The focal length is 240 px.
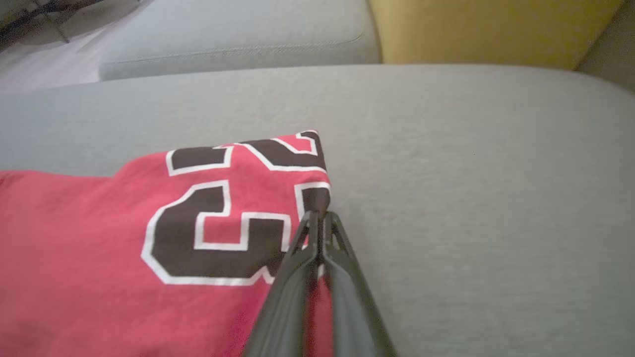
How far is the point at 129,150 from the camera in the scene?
193mm

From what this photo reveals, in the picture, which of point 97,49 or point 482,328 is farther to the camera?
point 97,49

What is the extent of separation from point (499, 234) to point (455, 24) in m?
0.35

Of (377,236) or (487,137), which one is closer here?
(377,236)

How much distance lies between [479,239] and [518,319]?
4.4 cm

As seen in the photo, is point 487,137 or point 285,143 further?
point 487,137

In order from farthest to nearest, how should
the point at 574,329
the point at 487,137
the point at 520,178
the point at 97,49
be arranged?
the point at 97,49 > the point at 487,137 > the point at 520,178 > the point at 574,329

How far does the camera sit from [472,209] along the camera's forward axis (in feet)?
0.51

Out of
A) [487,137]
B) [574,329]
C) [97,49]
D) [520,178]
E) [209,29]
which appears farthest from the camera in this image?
[97,49]

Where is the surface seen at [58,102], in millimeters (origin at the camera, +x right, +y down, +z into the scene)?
(-280, -103, 250)

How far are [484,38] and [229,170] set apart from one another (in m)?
0.42

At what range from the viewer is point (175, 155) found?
148mm

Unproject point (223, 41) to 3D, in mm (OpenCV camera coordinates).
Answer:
(-154, -257, 395)

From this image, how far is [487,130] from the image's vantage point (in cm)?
19.5

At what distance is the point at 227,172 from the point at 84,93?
254 millimetres

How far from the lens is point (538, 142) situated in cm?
18.8

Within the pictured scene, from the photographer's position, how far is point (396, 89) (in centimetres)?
23.2

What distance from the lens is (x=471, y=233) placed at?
14.5cm

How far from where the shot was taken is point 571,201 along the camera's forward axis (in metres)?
0.16

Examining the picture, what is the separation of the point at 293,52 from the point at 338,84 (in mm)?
234

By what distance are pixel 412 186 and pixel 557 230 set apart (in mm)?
91

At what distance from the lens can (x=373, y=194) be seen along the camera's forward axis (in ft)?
0.53

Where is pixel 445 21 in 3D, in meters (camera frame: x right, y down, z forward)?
(0.182, -0.253, 0.340)
